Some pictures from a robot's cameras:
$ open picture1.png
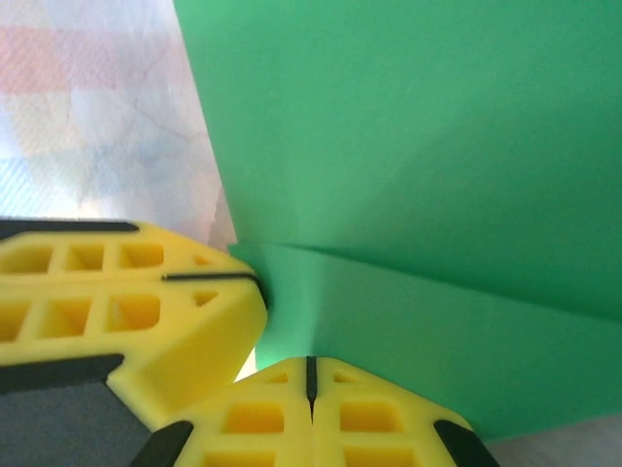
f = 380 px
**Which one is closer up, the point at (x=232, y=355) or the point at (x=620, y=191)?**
the point at (x=620, y=191)

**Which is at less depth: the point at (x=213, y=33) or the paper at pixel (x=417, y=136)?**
the paper at pixel (x=417, y=136)

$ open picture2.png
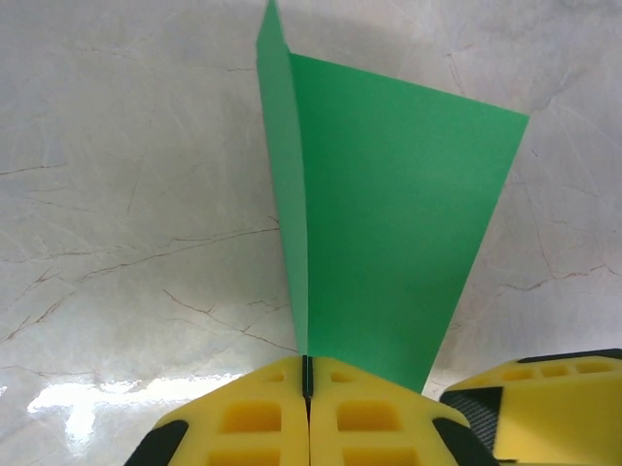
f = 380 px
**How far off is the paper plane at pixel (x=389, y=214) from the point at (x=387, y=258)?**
1.7 cm

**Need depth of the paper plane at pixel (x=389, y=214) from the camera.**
14.4 cm

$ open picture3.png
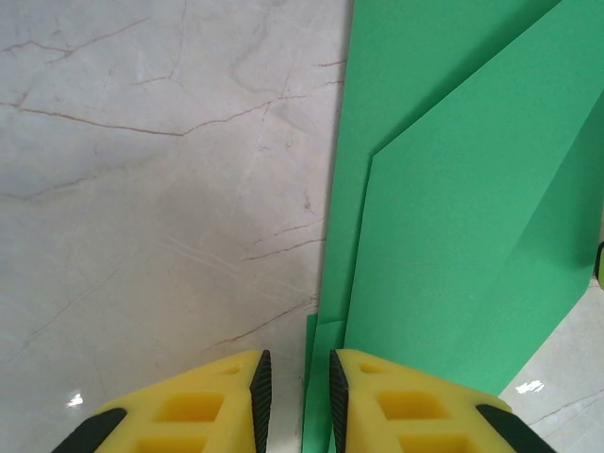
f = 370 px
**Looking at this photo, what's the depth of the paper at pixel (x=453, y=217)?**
9.3 cm

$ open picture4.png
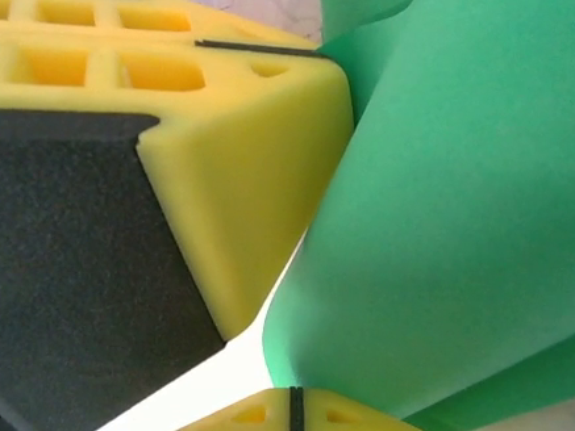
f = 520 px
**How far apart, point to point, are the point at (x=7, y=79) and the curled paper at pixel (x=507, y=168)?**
5.3 cm

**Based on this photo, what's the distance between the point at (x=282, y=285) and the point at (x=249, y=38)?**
3.9 cm

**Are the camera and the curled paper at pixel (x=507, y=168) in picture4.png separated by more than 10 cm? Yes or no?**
no

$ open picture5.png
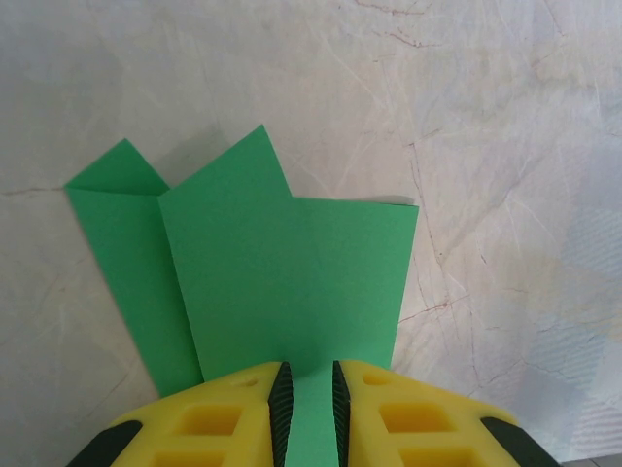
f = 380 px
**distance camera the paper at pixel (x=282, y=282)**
8.5 cm

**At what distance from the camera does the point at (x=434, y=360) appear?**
13.3 cm

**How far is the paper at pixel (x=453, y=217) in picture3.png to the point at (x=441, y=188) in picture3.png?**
0.8 cm

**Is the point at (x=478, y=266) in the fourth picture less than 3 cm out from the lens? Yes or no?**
no

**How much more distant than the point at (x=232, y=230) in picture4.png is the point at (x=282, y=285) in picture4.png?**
2.4 cm

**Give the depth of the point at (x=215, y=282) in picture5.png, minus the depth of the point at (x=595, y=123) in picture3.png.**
-2.9 cm

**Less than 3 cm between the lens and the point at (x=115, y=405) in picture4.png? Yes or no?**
no

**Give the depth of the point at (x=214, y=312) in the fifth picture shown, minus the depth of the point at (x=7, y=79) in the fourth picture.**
2.3 cm

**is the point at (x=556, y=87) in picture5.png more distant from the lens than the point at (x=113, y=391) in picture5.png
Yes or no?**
yes

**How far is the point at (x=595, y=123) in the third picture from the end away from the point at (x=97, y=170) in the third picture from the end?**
13.1 cm

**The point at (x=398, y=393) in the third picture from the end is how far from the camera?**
6.9 cm

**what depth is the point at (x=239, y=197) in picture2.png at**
12.7 cm

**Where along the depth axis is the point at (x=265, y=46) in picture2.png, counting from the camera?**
12.2 cm

